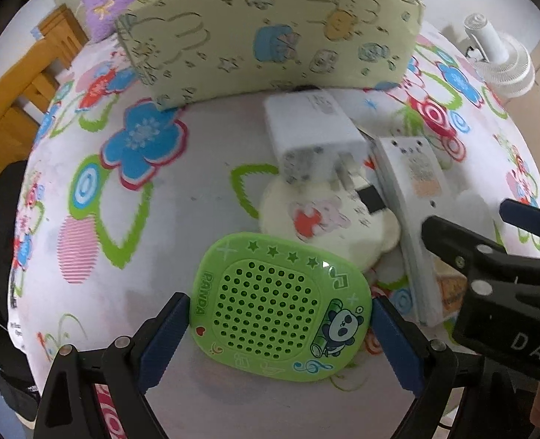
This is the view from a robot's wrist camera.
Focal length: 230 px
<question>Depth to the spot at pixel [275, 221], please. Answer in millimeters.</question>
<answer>The camera is 124mm from the spot at pixel [275, 221].</answer>
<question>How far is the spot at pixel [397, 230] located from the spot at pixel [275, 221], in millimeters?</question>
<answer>Close to 74mm.</answer>
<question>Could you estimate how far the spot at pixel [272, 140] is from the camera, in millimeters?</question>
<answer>Roughly 117mm from the viewpoint.</answer>
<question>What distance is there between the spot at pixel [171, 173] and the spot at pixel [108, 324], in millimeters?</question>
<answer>Looks like 116mm.</answer>
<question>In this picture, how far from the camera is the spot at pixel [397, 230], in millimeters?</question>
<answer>Around 121mm.</answer>
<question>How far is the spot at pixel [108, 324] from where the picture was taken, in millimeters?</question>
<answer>The spot at pixel [108, 324] sits about 116mm away.</answer>
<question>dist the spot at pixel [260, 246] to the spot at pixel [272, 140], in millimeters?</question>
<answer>About 56mm, straight-line.</answer>
